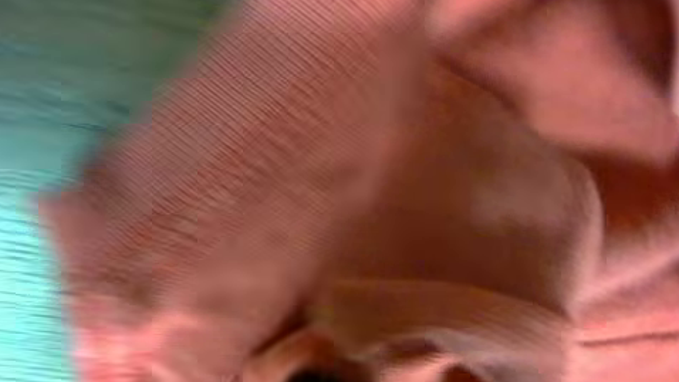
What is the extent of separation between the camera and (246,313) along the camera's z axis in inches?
4.06

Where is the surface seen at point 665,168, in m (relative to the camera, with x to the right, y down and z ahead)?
(0.072, -0.005, 0.102)

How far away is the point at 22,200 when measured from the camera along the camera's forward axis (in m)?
0.092

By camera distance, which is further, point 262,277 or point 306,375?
point 262,277

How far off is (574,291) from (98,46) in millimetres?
114

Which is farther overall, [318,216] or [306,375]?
[318,216]

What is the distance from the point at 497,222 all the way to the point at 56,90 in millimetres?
92

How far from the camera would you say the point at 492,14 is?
0.086 m

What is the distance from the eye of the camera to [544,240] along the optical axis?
0.103 m

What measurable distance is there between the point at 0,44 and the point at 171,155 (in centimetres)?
3.4

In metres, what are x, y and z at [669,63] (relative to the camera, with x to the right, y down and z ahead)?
(0.066, -0.025, 0.092)

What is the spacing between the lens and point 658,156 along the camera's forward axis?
0.101 metres

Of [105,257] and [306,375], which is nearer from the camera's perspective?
[306,375]

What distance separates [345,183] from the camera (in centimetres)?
9.6

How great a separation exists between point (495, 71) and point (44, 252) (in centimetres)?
10.0

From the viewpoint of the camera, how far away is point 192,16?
3.18 inches

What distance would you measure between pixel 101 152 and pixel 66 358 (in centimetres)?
5.4

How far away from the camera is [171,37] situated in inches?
3.23

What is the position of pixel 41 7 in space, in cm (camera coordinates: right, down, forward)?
(-5.1, -3.2, 7.9)

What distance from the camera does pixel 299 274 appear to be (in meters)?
0.102

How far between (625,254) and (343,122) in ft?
0.241
